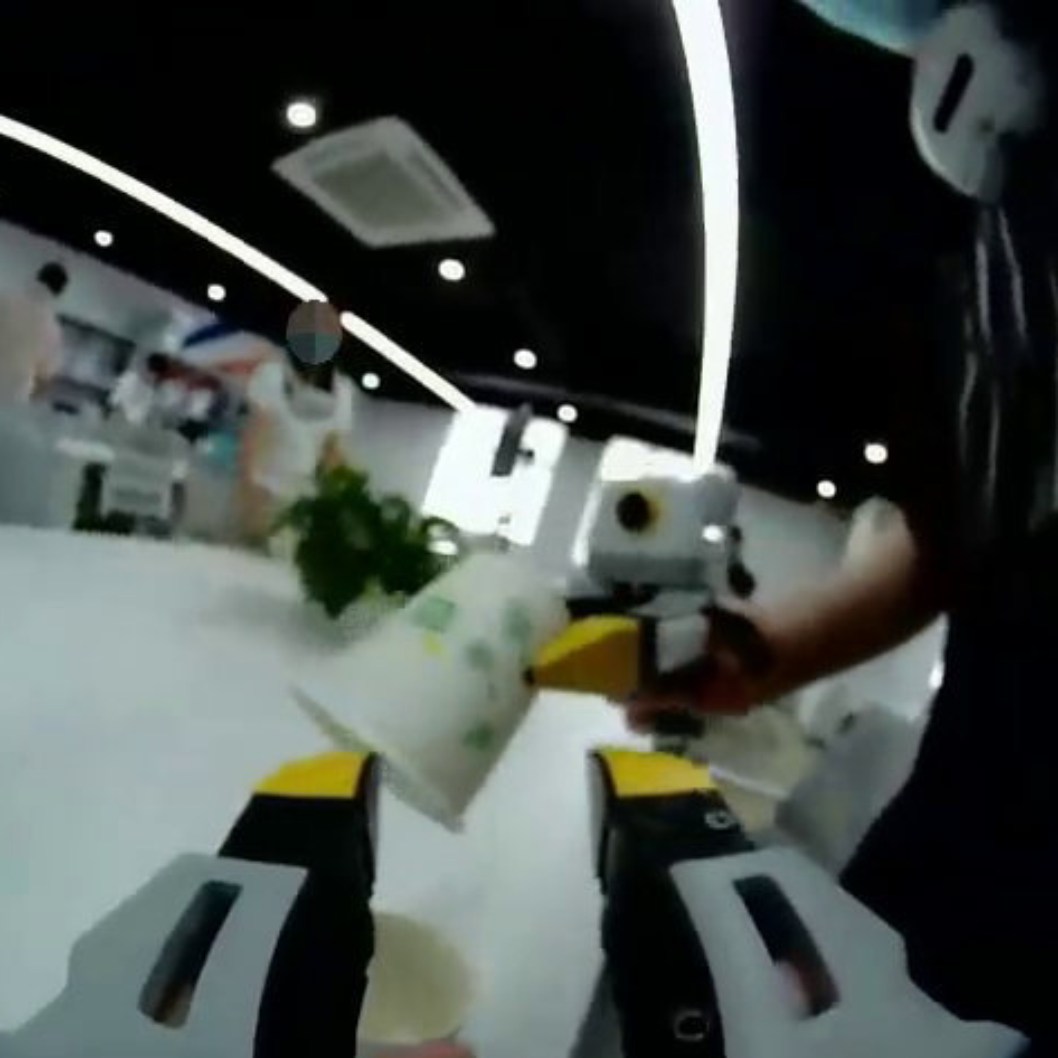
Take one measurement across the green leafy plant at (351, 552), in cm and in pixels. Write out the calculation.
Real size ~ 24.7 cm
Edge pixels: (310, 599), (401, 497)
Size in pixels = sqrt((401 - 310)**2 + (599 - 497)**2) = 137 px
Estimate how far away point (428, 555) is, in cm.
81.7
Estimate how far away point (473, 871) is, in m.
0.347
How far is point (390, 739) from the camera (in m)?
0.121
